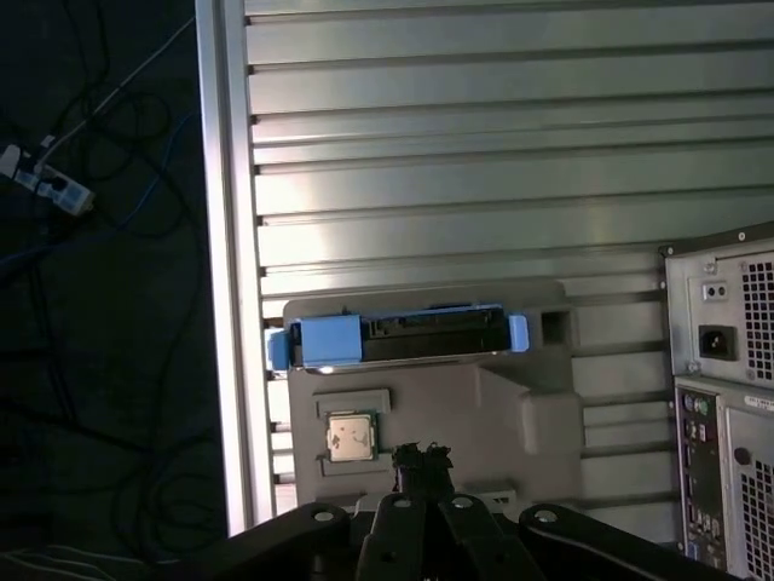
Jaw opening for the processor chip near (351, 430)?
3.3 cm
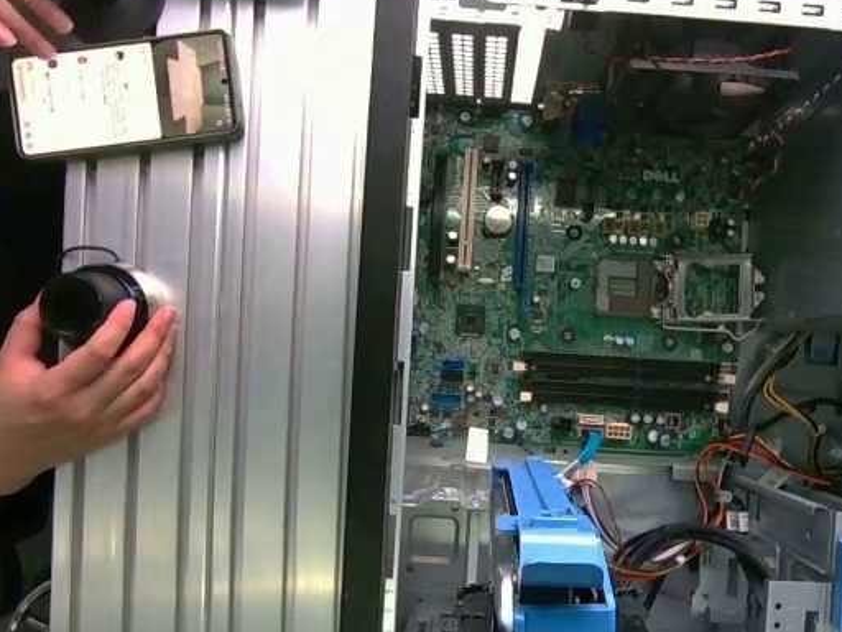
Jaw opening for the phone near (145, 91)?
7.5 cm
